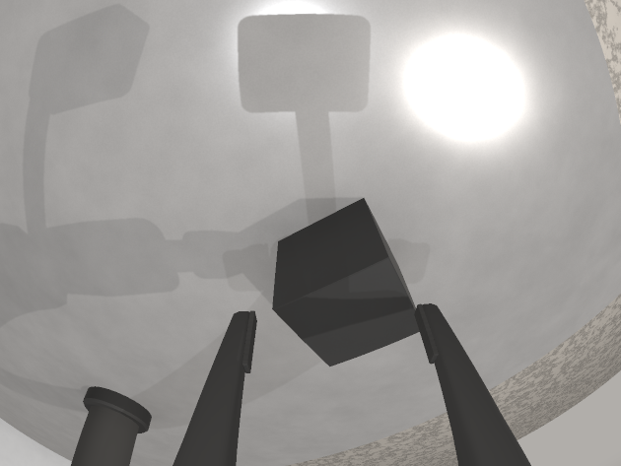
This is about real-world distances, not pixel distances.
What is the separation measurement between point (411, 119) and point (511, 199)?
83mm

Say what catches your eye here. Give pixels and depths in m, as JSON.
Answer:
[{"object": "cube", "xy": [342, 287], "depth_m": 0.116}]

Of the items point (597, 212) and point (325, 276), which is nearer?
point (325, 276)

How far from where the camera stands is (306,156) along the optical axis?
140mm

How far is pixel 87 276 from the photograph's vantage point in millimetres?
175

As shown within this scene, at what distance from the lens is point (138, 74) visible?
113 mm

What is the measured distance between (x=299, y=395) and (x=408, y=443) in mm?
2471

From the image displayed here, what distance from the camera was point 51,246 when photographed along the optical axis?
0.161m

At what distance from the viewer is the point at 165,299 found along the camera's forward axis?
18.7 centimetres

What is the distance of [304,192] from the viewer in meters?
0.150

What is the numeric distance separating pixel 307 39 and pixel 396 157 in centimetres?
6.9

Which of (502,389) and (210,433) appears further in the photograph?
(502,389)

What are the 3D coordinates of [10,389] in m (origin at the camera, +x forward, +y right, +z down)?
(0.329, -0.582, 0.304)

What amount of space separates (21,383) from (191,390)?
383mm

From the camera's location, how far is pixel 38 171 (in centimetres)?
13.2

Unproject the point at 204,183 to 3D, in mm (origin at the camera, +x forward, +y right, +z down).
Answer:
(145, -53, -25)

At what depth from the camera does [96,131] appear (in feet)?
0.411

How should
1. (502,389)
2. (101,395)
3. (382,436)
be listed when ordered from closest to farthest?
(101,395)
(382,436)
(502,389)
